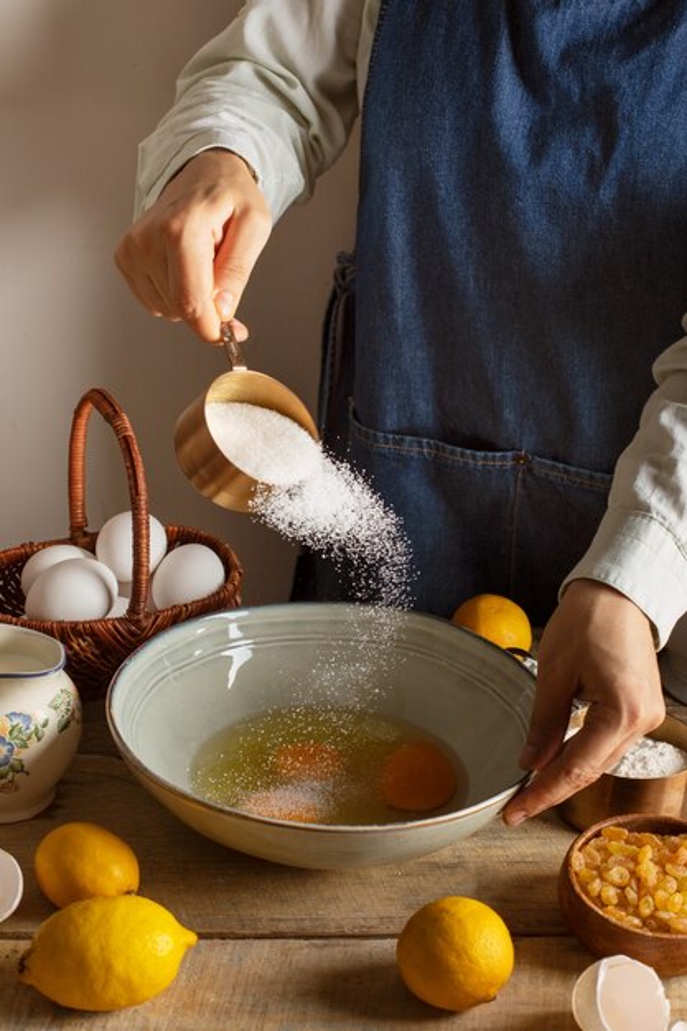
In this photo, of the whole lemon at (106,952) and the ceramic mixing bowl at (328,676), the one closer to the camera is the whole lemon.
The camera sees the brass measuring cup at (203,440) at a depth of four feet.
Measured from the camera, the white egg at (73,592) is four feet away.
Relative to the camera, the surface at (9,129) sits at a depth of five feet.
